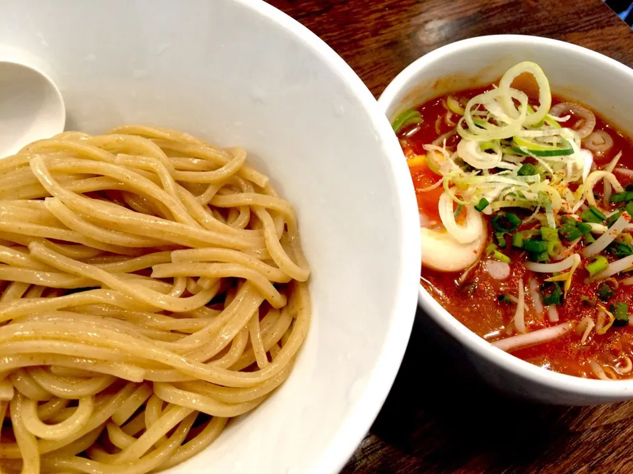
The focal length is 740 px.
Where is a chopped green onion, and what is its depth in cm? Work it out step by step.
Pixel: (540, 148)
Edges: (512, 145), (573, 151)
Size in pixels = √((573 − 512)² + (151 − 145)²) = 61 px
True size ≈ 2.7 cm
Distance = focal length × true size / size in pixels = 740 × 2.7 / 61 = 32.8 cm
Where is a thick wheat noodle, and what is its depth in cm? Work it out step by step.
Pixel: (136, 218)
Edges: (31, 167), (245, 248)
Size in pixels = √((245 − 31)² + (248 − 167)²) = 229 px
True size ≈ 8.0 cm
Distance = focal length × true size / size in pixels = 740 × 8.0 / 229 = 25.9 cm
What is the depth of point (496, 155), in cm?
32.2
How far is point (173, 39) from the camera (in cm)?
27.1
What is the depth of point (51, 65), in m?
0.284
